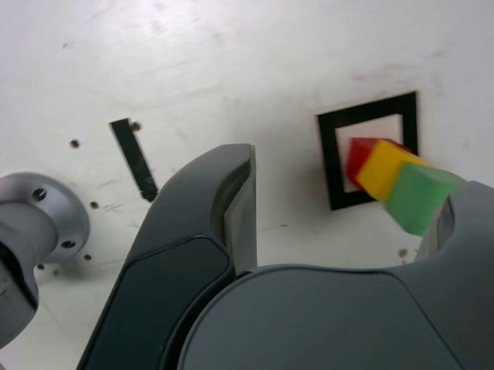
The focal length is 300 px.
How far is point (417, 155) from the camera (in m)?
0.304
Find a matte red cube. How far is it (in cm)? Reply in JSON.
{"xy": [360, 146], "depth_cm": 27.7}
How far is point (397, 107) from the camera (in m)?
0.285
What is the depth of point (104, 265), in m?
0.353
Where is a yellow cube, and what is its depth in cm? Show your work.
Pixel: (380, 171)
Endpoints: (373, 197), (404, 150)
Size in pixels = √((404 − 373)² + (197 − 150)²) = 56 px
Physical size ≈ 4.4 cm
Distance from the camera = focal length × physical size ÷ size in pixels = 300 × 4.4 ÷ 56 = 23.6 cm
